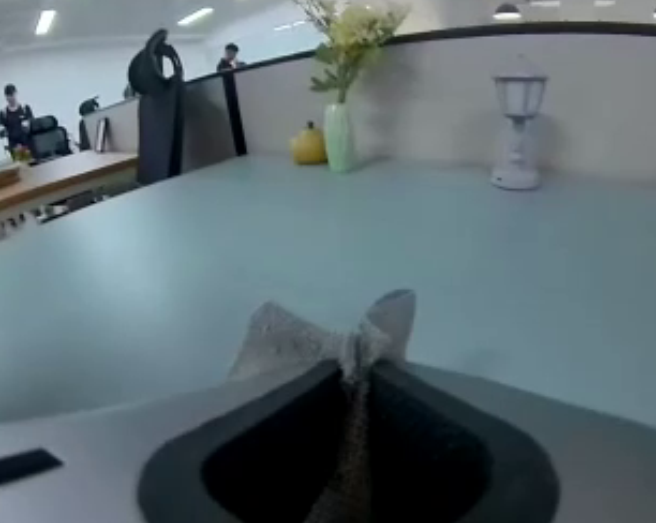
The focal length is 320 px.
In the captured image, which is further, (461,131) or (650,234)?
(461,131)

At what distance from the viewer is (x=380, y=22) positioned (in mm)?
422

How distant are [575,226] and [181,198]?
0.60 metres

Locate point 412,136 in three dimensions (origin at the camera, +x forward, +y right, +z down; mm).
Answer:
(588, 167, -245)

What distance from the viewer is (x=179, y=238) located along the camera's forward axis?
397 mm

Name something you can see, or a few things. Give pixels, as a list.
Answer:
- grey cloth (324, 339)

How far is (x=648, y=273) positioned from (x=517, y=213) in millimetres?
165

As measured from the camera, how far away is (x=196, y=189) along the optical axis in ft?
1.95

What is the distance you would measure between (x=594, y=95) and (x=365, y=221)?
1.372ft

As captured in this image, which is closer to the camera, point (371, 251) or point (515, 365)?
point (515, 365)

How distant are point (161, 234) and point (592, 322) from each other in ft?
1.55

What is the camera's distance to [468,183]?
17.82 inches

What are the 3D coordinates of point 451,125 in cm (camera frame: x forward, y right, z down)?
(52.8, 22.7, -24.6)

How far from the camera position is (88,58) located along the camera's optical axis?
365.2cm

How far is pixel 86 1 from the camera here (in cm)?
292.9

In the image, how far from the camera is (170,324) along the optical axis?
0.820 ft

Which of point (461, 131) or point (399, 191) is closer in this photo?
point (399, 191)

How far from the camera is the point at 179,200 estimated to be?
1.777ft
